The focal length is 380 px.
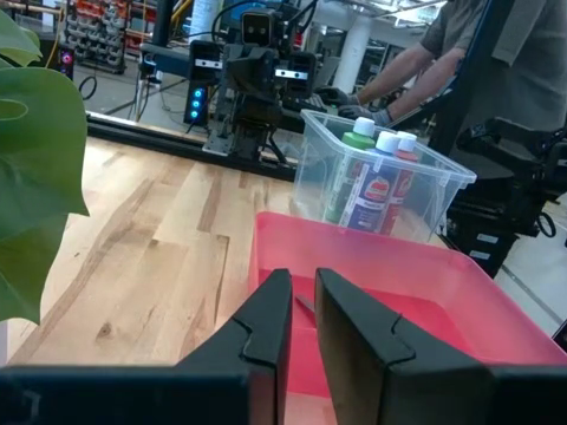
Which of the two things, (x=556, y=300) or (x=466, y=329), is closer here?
(x=466, y=329)

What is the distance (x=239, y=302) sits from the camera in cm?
36.5

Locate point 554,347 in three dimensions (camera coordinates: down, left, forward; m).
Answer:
(0.111, -0.222, 0.317)

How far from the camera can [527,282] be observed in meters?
2.734

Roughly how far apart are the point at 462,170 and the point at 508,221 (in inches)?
16.42

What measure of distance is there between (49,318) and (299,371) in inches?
7.80

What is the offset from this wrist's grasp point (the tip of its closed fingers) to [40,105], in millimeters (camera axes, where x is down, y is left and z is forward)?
(-54, 83, 9)

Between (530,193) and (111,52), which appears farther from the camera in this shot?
(111,52)

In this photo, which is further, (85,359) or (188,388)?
(85,359)

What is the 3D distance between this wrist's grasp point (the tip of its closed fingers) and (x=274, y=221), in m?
0.304

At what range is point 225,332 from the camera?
0.068 meters

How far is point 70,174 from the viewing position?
0.127 metres

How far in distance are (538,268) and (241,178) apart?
3.142 meters

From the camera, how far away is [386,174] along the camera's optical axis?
0.445m

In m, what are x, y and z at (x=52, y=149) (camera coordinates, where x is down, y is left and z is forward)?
(-0.021, 0.076, 0.123)

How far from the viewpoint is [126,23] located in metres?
4.942

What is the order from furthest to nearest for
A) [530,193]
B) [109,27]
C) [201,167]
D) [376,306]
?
[109,27] > [530,193] > [201,167] > [376,306]

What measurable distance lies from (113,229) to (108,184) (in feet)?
0.429

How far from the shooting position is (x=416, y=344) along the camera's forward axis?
6.5 centimetres

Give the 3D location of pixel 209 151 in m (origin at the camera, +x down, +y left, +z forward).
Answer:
(-0.116, 0.142, 0.729)

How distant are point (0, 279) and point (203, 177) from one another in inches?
21.23

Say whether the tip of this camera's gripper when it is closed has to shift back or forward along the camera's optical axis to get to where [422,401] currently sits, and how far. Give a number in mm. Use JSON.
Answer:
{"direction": "back", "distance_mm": 60}

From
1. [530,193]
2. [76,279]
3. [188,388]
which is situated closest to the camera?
[188,388]

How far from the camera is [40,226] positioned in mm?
124

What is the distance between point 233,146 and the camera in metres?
0.736

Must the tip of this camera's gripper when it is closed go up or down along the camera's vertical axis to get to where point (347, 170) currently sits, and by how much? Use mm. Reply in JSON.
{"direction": "up", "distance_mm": 68}

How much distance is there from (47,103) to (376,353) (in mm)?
122
